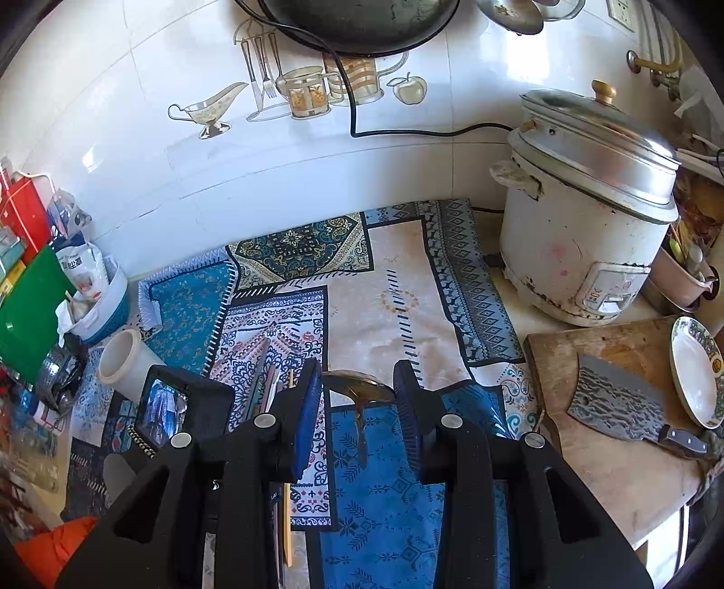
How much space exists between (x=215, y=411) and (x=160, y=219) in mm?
431

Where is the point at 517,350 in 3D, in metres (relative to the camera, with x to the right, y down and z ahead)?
(0.204, 0.063, 0.301)

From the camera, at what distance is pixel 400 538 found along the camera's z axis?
7.35 inches

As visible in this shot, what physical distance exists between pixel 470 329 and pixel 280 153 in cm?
35.7

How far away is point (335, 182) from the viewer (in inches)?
15.66

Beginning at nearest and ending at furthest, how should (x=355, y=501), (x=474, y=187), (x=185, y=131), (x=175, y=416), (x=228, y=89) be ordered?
(x=175, y=416) → (x=355, y=501) → (x=228, y=89) → (x=185, y=131) → (x=474, y=187)

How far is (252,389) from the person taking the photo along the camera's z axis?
0.319m

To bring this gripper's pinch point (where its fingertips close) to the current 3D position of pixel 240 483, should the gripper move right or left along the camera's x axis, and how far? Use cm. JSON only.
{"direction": "left", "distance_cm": 2.9}

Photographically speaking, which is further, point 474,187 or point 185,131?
point 474,187

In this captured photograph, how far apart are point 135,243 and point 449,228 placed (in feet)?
1.947

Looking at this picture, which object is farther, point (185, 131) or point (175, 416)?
point (185, 131)

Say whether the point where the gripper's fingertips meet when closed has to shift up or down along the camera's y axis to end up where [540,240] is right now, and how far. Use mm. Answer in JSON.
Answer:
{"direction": "up", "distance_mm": 104}

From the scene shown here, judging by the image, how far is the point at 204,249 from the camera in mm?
466

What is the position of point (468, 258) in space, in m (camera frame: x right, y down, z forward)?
(0.169, -0.061, 0.385)

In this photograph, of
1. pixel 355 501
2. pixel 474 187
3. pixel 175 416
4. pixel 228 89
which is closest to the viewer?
pixel 175 416

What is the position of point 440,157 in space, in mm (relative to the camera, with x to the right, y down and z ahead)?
(131, -214, 369)

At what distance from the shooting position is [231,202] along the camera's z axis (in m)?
0.406

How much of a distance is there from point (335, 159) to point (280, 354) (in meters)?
0.285

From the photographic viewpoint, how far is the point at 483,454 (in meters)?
0.061

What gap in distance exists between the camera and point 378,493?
0.223 meters

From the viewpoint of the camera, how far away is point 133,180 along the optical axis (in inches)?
13.42

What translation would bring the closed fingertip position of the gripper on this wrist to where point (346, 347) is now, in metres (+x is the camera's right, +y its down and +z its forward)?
(-0.010, 0.023, 0.214)

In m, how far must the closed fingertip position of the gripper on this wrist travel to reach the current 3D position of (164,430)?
0.128

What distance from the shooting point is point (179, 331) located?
1.351 ft

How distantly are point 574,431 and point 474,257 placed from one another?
10.73 inches

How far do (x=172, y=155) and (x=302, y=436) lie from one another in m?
0.457
